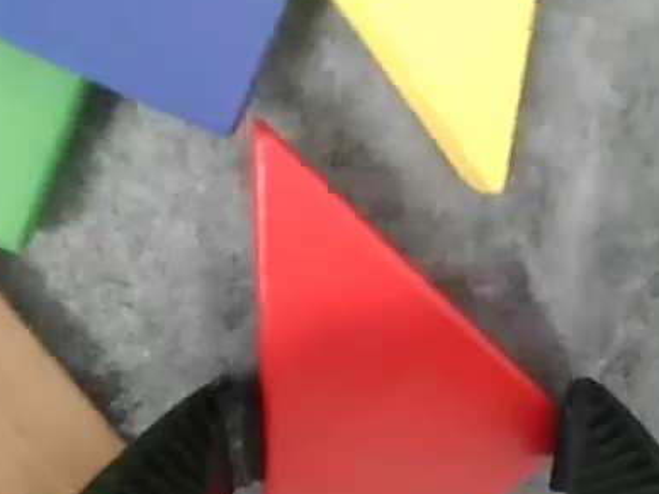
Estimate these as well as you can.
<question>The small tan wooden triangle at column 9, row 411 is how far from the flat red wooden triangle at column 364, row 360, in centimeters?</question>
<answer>roughly 4.9 cm</answer>
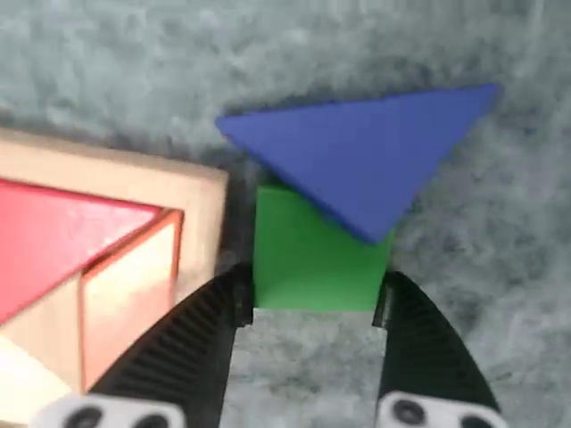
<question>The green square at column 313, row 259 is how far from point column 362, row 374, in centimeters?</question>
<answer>roughly 5.3 cm</answer>
